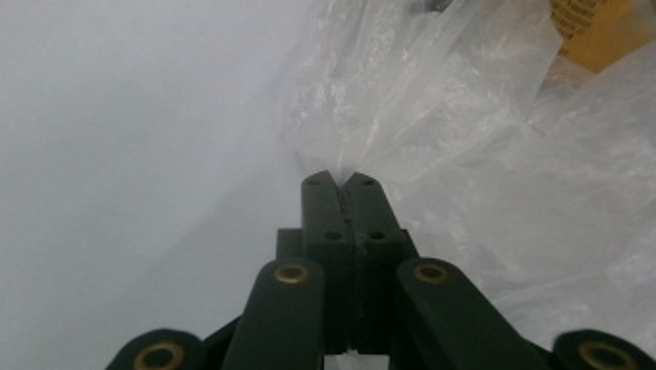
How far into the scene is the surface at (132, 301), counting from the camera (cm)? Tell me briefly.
12 centimetres or so.

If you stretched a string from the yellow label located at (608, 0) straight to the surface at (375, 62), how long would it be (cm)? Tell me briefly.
Around 7 centimetres, point to point.

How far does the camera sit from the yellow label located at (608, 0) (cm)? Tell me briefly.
14 centimetres.

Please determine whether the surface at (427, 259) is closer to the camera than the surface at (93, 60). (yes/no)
yes

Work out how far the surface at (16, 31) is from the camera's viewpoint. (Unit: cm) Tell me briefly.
15 centimetres or so.

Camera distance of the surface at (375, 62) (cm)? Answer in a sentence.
It's about 15 centimetres away.

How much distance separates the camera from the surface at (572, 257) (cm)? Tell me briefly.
Close to 12 centimetres.

